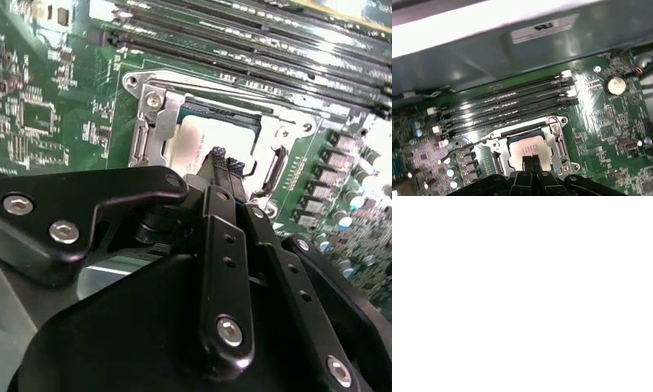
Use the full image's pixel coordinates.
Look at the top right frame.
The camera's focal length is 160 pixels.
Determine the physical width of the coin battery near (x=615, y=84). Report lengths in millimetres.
That'd be about 23 millimetres.
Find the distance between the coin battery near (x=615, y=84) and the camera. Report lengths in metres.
Close to 0.178 metres.
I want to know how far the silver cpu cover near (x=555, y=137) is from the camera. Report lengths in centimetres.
Somewhere near 18.2 centimetres.
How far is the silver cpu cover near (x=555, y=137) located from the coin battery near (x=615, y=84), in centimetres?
approx 8.8 centimetres
